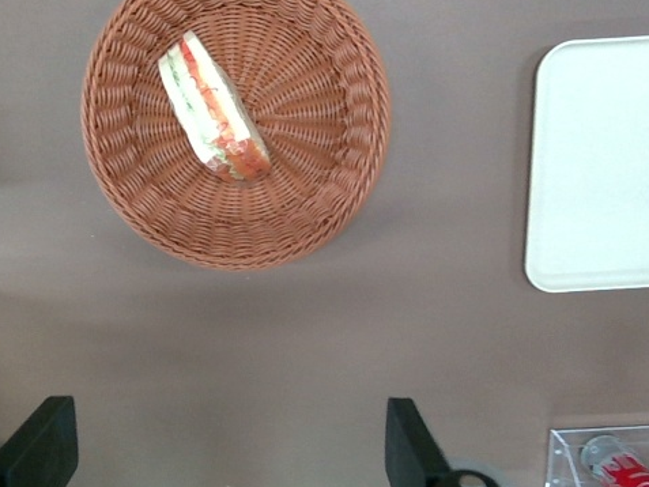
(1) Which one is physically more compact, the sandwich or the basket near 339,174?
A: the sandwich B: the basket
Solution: A
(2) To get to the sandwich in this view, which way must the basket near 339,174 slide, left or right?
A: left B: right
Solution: A
